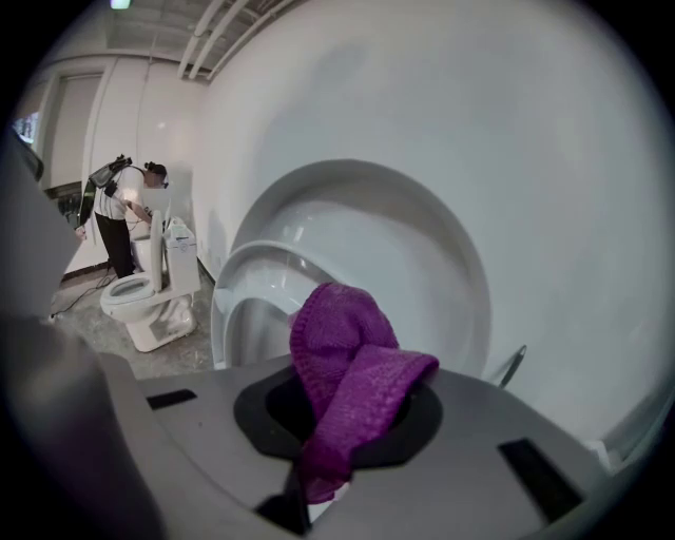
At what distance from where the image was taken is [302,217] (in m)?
0.210

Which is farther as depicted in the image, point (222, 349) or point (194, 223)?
point (194, 223)

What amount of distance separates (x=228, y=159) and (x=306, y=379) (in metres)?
1.373

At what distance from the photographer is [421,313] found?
0.490 feet

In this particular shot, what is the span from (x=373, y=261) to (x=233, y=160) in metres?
1.207

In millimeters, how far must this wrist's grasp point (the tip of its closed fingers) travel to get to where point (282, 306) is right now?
71

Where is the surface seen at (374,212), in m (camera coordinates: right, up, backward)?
(0.036, 0.061, -0.161)

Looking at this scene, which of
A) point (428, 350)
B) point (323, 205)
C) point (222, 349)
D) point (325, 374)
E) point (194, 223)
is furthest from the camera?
point (194, 223)

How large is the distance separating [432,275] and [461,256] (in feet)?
0.103

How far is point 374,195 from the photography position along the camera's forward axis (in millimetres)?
149

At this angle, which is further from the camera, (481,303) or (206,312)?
(206,312)

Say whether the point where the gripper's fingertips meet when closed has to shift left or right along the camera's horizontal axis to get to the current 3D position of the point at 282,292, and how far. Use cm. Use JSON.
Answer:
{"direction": "left", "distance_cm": 5.4}

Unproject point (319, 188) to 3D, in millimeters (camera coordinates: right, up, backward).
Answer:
(-26, 98, -177)

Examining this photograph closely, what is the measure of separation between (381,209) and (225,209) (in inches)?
49.38

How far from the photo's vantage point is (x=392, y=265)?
16.3cm

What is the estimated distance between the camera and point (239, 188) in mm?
809

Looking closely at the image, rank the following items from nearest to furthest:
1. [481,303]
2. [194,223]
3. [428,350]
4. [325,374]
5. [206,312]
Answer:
[325,374] → [481,303] → [428,350] → [206,312] → [194,223]

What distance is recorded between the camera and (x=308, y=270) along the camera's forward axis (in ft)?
0.509

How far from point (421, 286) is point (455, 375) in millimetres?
95

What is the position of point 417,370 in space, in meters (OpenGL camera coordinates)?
(0.037, -0.049, -0.066)

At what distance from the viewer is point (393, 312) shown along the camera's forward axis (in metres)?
0.166

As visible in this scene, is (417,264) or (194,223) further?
(194,223)

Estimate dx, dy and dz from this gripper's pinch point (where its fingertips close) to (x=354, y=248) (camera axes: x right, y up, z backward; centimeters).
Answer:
(2.3, 7.8, -7.6)

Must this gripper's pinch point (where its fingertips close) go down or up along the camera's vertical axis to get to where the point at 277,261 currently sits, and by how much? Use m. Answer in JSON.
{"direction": "up", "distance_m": 0.063}

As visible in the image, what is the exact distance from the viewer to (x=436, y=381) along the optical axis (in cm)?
6.1

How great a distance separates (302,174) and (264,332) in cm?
27.9

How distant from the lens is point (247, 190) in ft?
2.519
